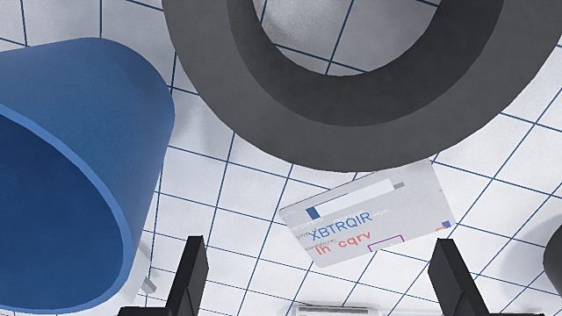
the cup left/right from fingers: 12 centimeters to the left
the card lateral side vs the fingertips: right
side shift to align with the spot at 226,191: 5 centimeters to the left
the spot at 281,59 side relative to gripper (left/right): left
